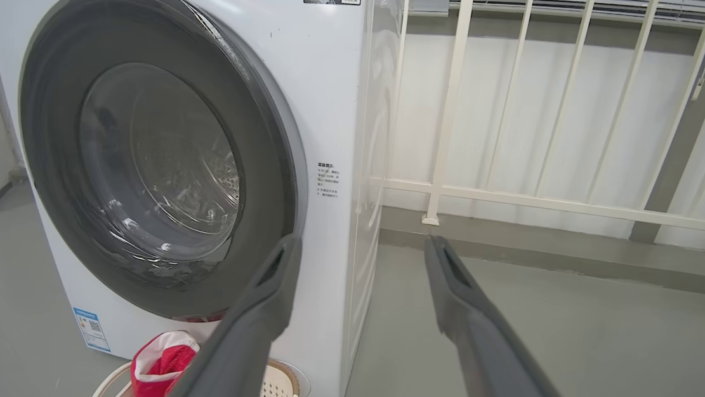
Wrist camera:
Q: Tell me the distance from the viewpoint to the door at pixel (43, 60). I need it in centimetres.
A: It's roughly 40.7 cm from the lens.
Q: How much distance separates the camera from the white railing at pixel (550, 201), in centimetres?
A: About 114.2 cm from the camera.
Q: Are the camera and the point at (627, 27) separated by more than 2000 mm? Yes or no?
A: no
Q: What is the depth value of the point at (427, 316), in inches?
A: Estimated at 33.3 in.
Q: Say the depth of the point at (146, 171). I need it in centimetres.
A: 53.5 cm from the camera.
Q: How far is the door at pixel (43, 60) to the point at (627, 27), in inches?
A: Estimated: 59.4 in.
